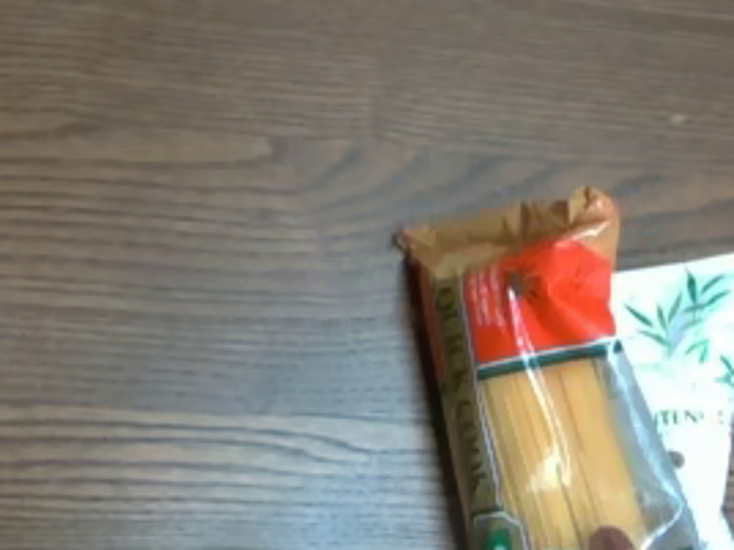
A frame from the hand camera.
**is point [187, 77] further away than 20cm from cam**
yes

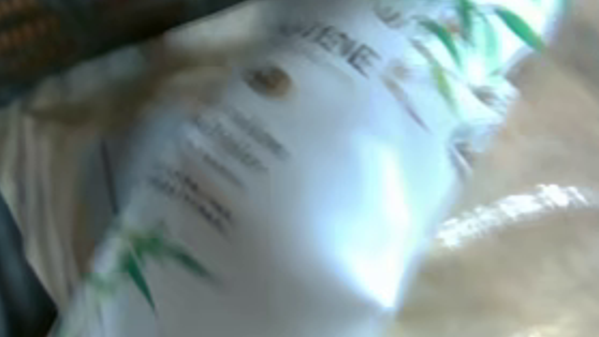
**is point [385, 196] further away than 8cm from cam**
yes

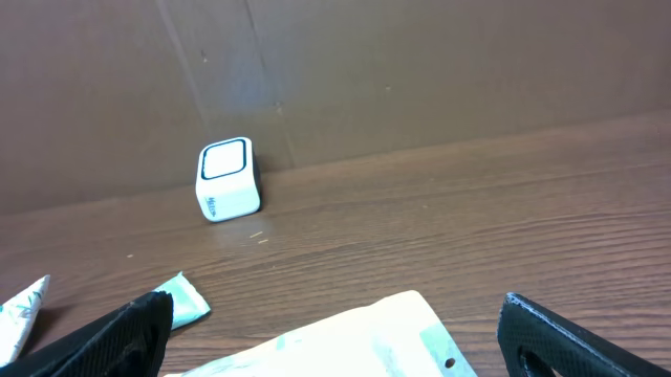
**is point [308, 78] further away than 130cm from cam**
no

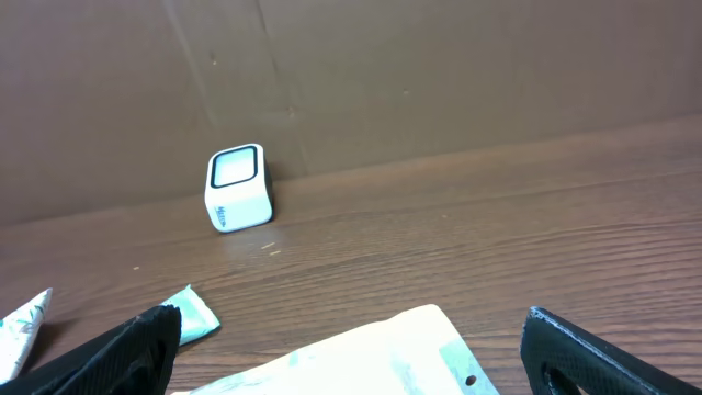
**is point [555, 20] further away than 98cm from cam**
no

